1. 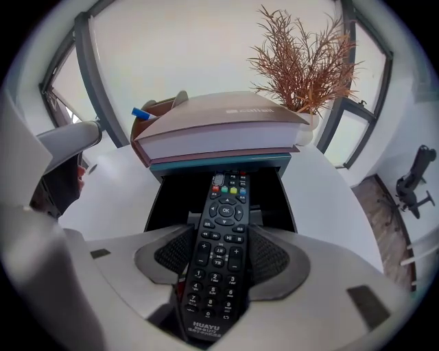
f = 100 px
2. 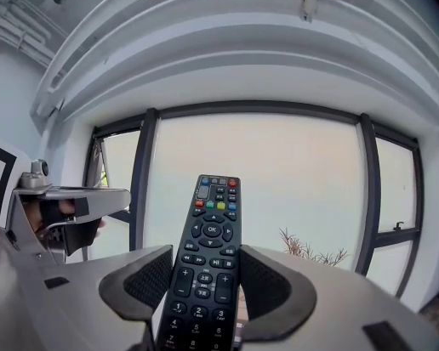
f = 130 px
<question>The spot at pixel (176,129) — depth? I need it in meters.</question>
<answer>0.935</answer>
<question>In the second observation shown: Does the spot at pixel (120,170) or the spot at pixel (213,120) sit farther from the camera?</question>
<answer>spot at pixel (120,170)</answer>
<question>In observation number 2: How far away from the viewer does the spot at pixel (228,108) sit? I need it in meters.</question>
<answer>0.841</answer>
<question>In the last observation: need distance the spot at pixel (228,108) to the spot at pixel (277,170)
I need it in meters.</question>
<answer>0.521</answer>
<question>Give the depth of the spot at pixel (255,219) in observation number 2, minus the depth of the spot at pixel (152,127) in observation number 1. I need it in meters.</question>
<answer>0.643</answer>
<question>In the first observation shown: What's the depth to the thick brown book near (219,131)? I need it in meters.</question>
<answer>0.081</answer>
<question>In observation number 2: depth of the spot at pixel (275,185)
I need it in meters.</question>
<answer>0.752</answer>
